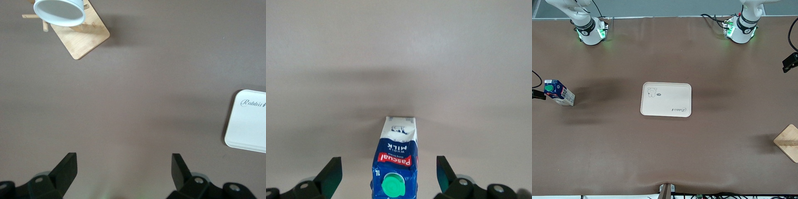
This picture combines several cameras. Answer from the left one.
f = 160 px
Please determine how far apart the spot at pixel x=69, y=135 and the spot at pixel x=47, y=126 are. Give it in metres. 0.097
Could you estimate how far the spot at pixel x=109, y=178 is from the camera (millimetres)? 665
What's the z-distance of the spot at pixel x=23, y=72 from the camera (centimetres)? 61.4
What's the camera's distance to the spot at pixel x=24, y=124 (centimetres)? 64.9
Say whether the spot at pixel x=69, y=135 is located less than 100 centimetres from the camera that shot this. Yes.
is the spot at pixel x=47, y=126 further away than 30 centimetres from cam Yes.
